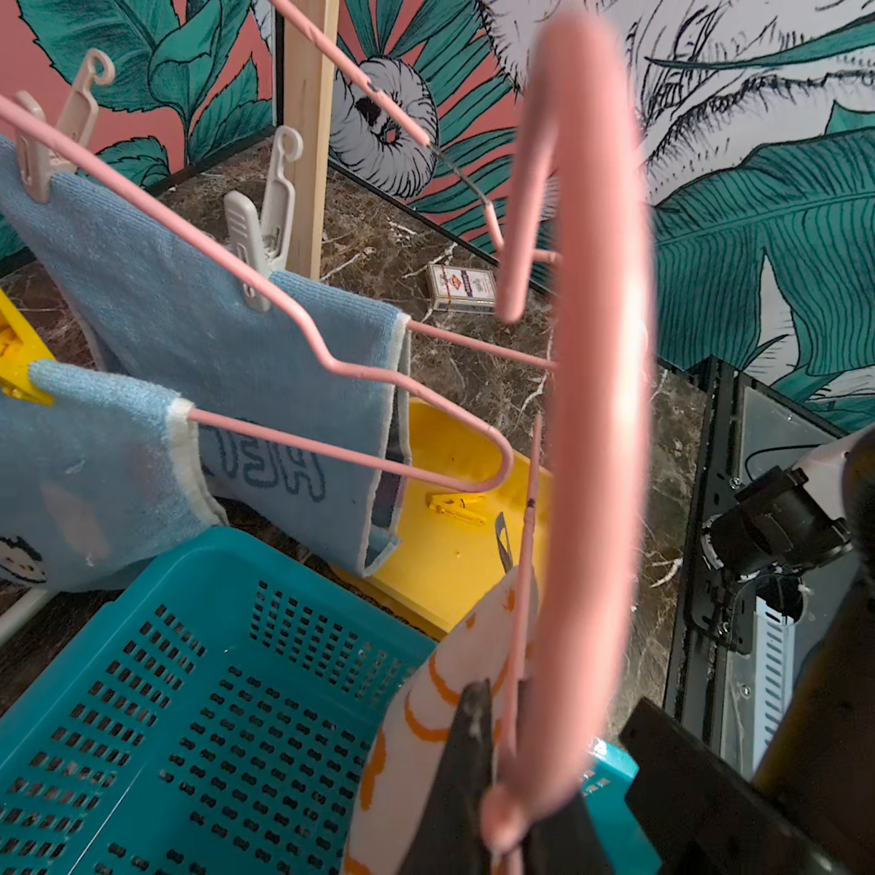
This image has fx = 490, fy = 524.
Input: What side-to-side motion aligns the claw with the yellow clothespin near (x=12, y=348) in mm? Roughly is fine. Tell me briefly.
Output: Close to 164 millimetres to the left.
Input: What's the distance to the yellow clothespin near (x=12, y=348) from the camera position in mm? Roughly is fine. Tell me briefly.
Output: 167 millimetres from the camera.
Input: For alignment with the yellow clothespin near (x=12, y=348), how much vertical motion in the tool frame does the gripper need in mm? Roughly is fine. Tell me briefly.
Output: Moving 34 millimetres up aligns it.
